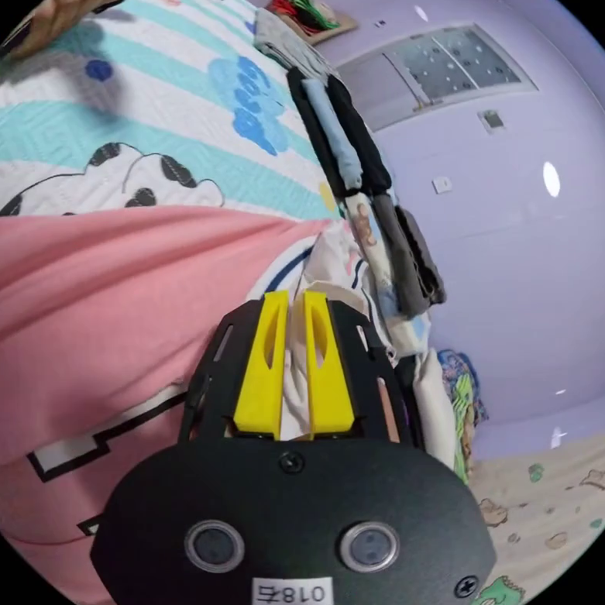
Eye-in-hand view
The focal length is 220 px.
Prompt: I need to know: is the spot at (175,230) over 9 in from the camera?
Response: No.

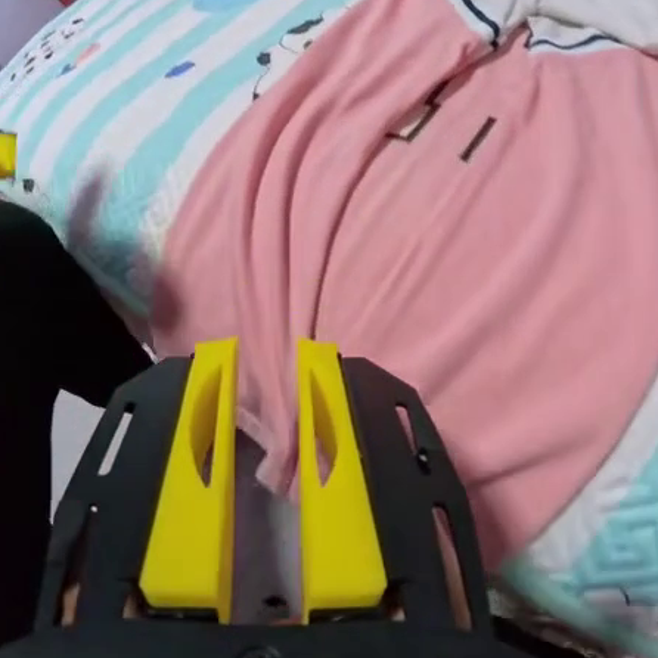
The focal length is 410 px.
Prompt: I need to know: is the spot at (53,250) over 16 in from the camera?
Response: No.

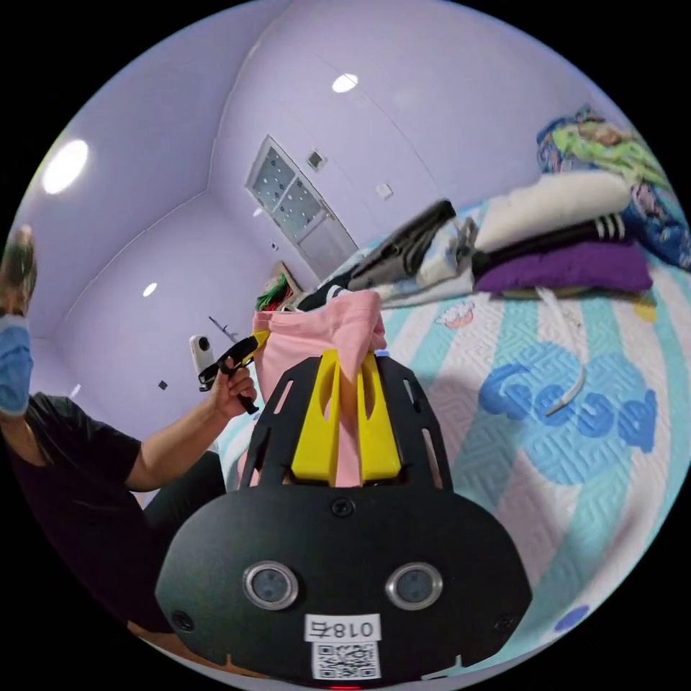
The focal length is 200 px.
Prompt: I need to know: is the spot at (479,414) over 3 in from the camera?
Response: Yes.

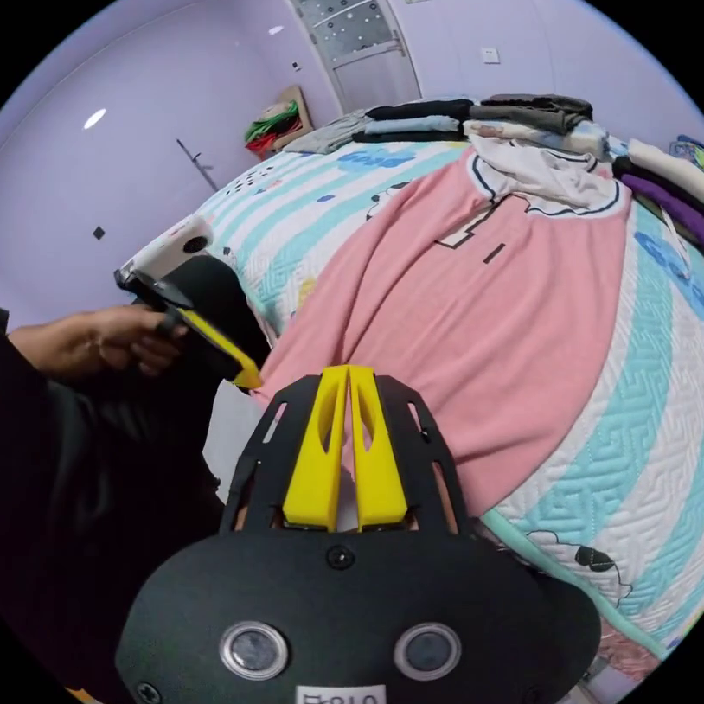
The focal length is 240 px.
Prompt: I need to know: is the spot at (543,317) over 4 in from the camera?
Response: Yes.

